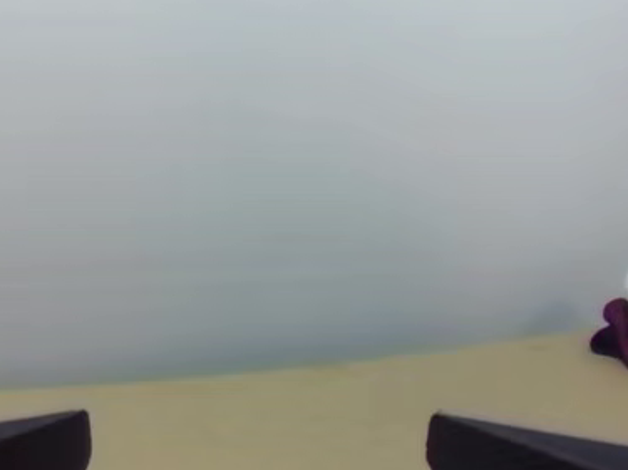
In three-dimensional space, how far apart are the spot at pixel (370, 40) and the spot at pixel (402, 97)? 8 cm.
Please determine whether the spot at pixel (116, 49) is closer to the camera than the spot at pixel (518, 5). Yes.
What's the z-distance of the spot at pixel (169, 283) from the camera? 60 cm.
